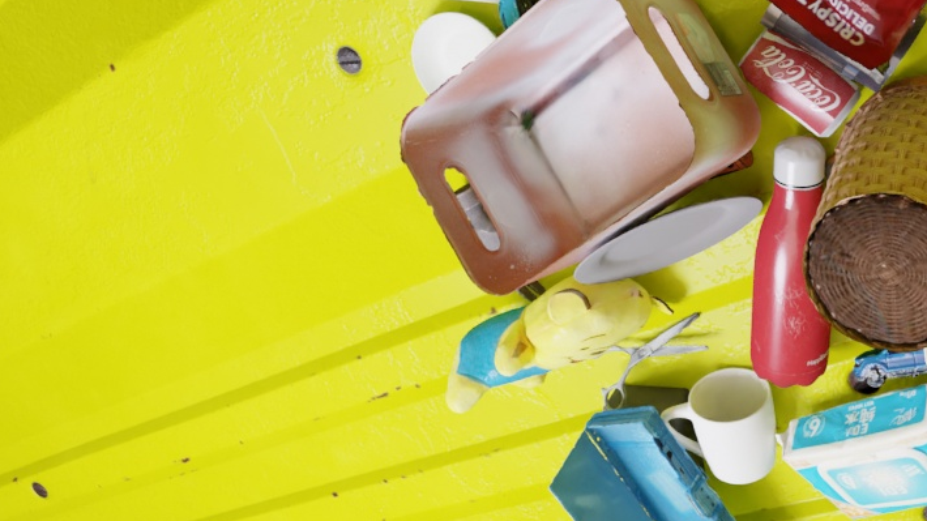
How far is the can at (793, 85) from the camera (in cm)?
99.9
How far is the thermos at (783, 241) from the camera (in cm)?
107.2
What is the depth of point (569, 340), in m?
1.140
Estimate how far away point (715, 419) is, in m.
1.148
